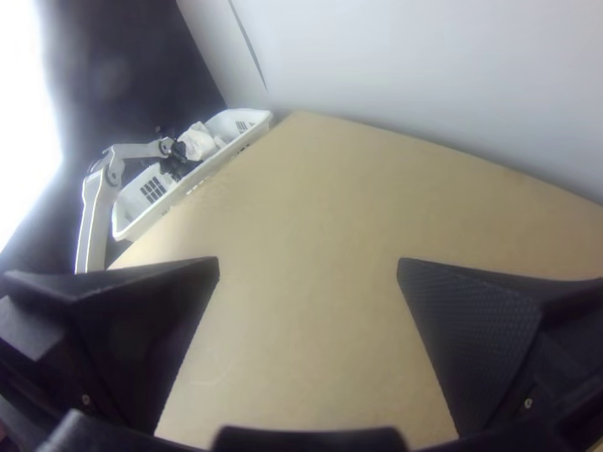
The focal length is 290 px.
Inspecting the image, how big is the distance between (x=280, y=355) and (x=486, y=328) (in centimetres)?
33.3

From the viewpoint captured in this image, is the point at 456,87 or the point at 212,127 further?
the point at 212,127

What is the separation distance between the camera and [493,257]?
32.5cm

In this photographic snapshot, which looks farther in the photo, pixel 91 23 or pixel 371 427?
pixel 91 23

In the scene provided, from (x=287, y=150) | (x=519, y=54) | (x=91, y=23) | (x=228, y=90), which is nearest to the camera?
(x=519, y=54)

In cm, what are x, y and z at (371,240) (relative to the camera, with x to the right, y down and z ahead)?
(10.3, 2.3, 41.8)

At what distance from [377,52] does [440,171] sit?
323 mm

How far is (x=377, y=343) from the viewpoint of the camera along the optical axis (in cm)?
31.9

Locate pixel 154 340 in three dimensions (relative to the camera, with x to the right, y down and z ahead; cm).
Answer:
(-4.0, 3.3, 6.8)

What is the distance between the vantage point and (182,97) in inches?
53.55

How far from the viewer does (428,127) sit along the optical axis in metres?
0.60

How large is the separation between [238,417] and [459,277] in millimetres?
356

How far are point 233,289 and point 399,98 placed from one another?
0.55 metres

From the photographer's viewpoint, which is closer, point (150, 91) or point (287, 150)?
point (287, 150)

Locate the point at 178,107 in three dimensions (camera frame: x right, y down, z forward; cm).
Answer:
(-67.5, -62.5, 136.6)

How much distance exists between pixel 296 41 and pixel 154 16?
37.44 inches

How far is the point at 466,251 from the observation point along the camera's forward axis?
347 millimetres

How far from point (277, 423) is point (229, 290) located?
0.22m

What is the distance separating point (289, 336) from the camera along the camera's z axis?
36.4cm

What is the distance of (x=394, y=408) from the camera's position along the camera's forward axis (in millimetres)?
261

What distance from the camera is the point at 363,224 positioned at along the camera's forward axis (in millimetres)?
441

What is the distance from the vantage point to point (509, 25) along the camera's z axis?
28.4 centimetres

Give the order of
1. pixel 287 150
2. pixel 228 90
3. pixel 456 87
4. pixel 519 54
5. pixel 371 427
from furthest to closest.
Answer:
pixel 228 90 > pixel 287 150 > pixel 456 87 > pixel 519 54 > pixel 371 427
